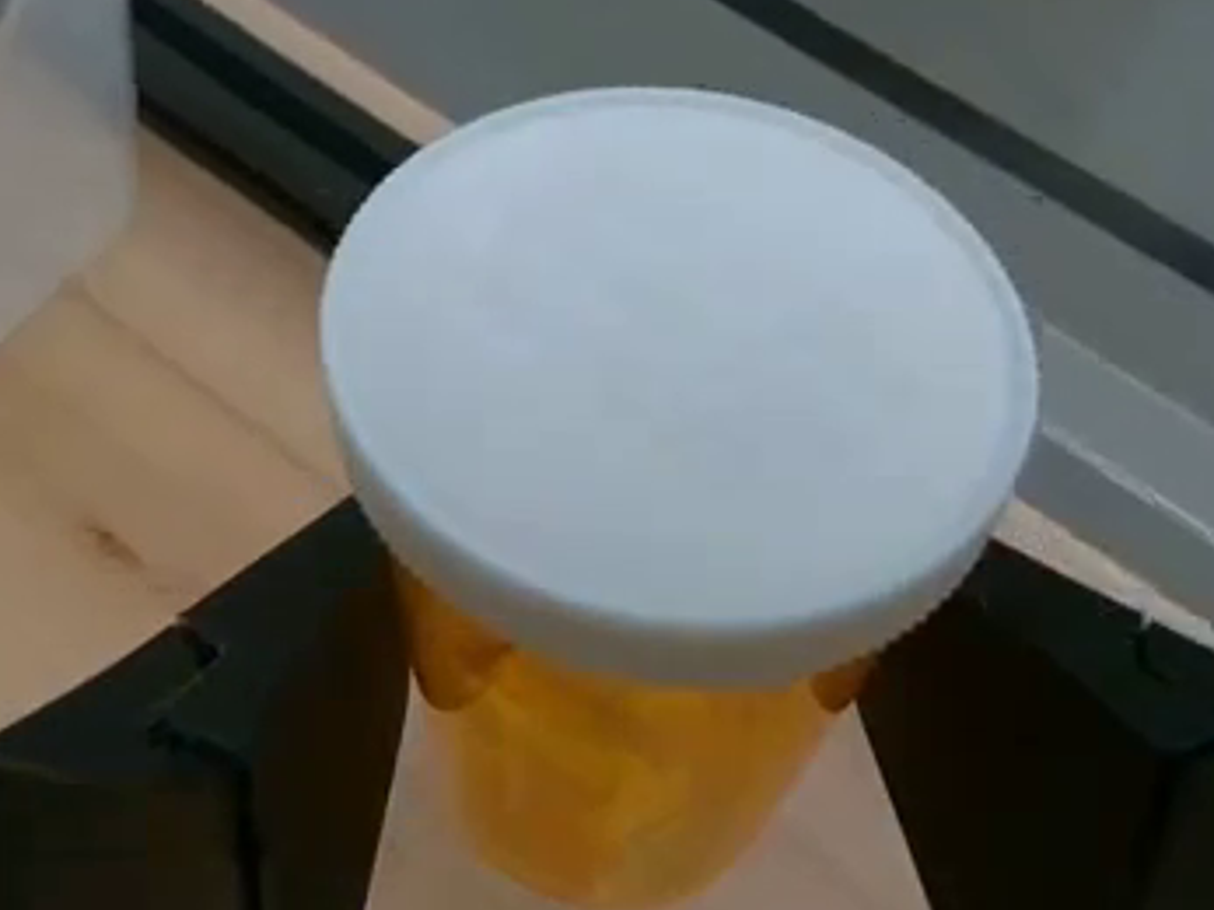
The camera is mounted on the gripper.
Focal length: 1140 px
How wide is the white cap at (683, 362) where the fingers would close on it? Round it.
4cm

